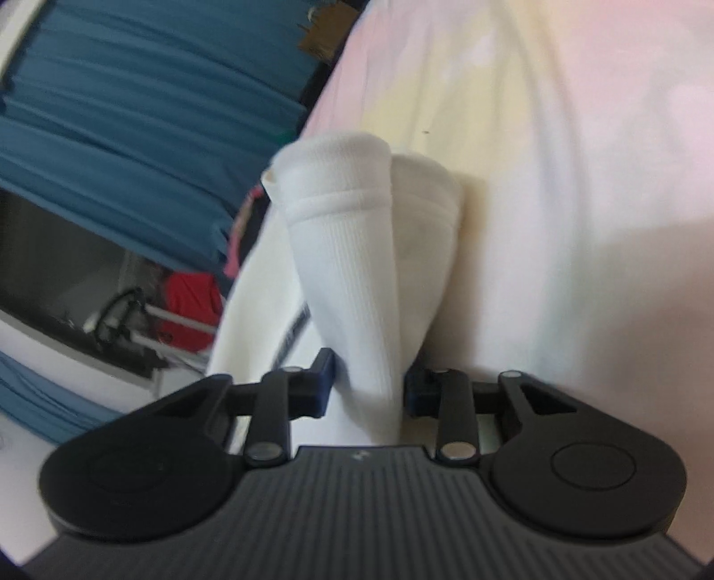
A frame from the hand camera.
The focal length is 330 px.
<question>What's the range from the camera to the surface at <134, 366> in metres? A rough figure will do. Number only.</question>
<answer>1.70</answer>
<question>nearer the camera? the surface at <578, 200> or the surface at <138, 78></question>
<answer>surface at <578, 200></answer>
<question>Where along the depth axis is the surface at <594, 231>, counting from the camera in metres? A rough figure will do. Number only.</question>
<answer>0.09</answer>
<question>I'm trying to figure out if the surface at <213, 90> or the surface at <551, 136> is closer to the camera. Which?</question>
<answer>surface at <551, 136></answer>
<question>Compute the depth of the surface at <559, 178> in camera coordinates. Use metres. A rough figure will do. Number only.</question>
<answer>0.10</answer>
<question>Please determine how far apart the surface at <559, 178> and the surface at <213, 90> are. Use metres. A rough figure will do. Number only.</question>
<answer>1.77</answer>
